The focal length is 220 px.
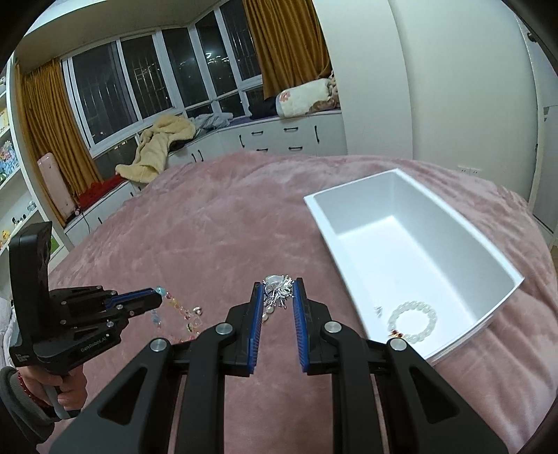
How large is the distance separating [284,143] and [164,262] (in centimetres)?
153.0

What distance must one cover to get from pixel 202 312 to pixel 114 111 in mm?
2459

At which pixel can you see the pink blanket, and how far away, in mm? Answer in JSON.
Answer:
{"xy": [209, 223], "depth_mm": 512}

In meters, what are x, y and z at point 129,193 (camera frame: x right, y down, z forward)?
(-1.209, -0.313, 1.401)

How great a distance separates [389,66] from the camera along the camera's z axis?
2.222 ft

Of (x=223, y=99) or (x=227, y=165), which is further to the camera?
(x=223, y=99)

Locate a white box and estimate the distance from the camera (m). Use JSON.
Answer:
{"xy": [411, 244], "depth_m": 0.318}

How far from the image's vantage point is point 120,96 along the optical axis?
4.850 feet

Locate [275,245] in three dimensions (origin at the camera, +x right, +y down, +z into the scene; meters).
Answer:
(-0.007, 0.025, 0.407)

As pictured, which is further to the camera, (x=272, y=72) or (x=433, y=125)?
(x=272, y=72)

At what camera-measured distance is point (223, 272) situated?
383 mm

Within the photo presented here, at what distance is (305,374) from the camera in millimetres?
209

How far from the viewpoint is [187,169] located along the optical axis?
0.983 m

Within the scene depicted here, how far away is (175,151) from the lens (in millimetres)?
1668

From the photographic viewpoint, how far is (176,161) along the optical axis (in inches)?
66.42

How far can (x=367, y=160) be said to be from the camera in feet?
1.890

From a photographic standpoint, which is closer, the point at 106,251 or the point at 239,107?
the point at 106,251

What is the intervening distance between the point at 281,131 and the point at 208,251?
1.478 metres

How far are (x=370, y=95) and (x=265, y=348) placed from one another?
3.662 feet
